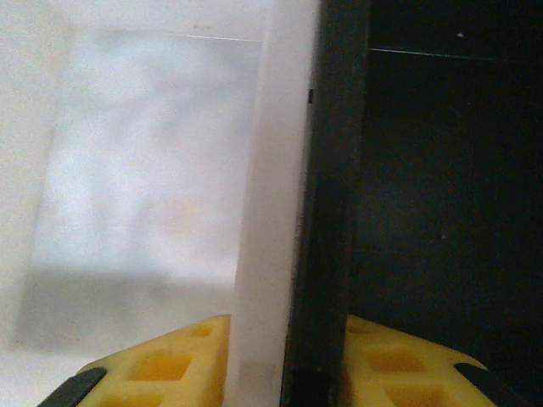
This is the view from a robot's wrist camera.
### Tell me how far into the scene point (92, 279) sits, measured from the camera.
14.0 cm

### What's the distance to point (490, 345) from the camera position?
12.4 cm

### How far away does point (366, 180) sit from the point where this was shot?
13.5 cm

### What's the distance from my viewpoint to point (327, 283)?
6.0 cm

